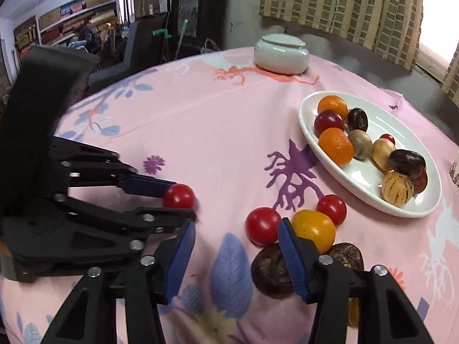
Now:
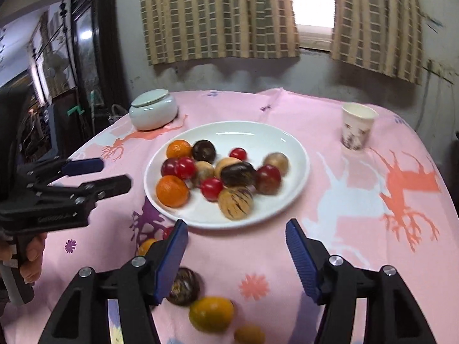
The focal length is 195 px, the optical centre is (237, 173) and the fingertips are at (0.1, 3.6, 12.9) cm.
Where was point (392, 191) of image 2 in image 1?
out of view
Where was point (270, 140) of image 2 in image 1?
[406, 140]
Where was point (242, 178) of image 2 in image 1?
[415, 168]
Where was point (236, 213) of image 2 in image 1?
[401, 200]
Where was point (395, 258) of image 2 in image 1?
out of view
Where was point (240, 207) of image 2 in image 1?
[407, 196]
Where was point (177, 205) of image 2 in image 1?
[341, 166]
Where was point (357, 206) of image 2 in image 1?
[456, 237]
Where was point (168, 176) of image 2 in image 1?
[338, 130]
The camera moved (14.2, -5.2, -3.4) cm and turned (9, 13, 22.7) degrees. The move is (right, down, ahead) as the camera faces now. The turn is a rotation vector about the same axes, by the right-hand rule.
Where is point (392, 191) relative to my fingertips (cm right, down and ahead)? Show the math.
Match in image 1: out of view, so can't triangulate
Estimated depth: about 23.3 cm
Right of the camera: about 24.3 cm
Down from the camera: about 2.8 cm
Offset = (right, down, depth) - fingertips = (24.3, 2.8, 23.3) - (0.1, 3.6, 12.9) = (24.2, -0.8, 10.4) cm
Would the fingertips close on that exact spot? no
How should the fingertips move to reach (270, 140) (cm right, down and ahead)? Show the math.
Match in image 1: (406, 140)
Lens distortion: too large to triangulate
Estimated depth: about 35.1 cm
Right of the camera = (x - centre x) * depth / focal length = (270 - 237) * 35.1 / 195 = 5.9 cm
Down from the camera = (y - centre y) * depth / focal length = (140 - 173) * 35.1 / 195 = -5.9 cm
Offset = (right, down, depth) - fingertips = (5.9, -5.9, 35.1) - (0.1, 3.6, 12.9) = (5.8, -9.5, 22.2) cm
Would the fingertips close on that exact spot? no
